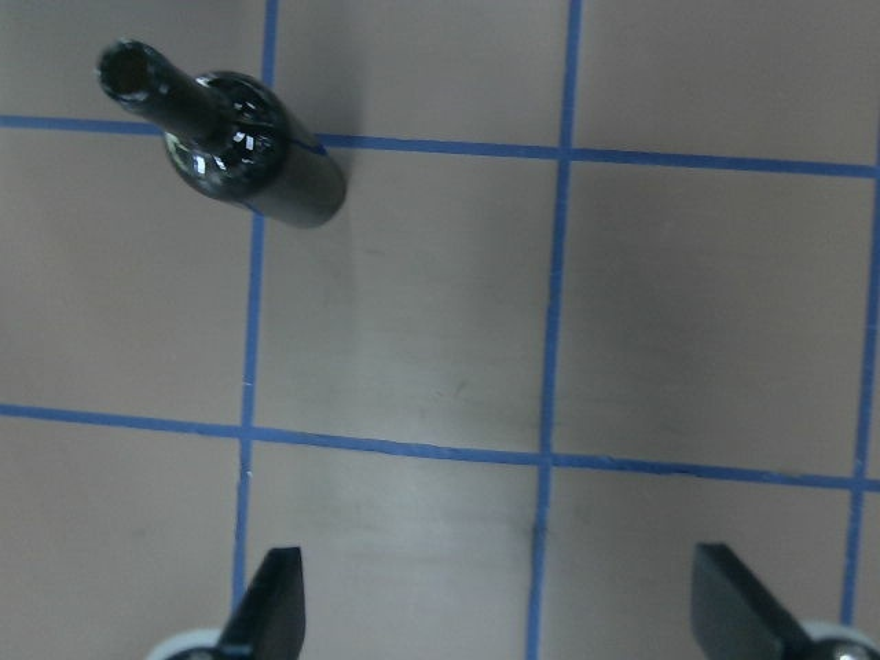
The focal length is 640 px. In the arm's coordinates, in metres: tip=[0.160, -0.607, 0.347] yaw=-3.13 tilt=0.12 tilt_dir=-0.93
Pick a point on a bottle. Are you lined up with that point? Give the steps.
Bottle: at (234, 140)
Where the gripper would land: (489, 398)
Offset right in the picture ≈ -0.130 m
Offset up in the picture ≈ 0.155 m
Picture right, in the arm's axes = (cos(yaw), sin(yaw)) = (cos(-3.13), sin(-3.13)) = (-1.000, -0.012)
Picture up, in the arm's axes = (-sin(yaw), cos(yaw)) = (0.012, -1.000)
Move = offset right × picture right + offset up × picture up = -0.130 × (-1.000, -0.012) + 0.155 × (0.012, -1.000) = (0.132, -0.153) m
Goal = tip + move = (0.160, -0.607) + (0.132, -0.153) = (0.292, -0.760) m
Length of the move = √(0.132² + (-0.153)²) = 0.202 m
Lined up (within 0.02 m)? 0.202 ≥ 0.02, so no
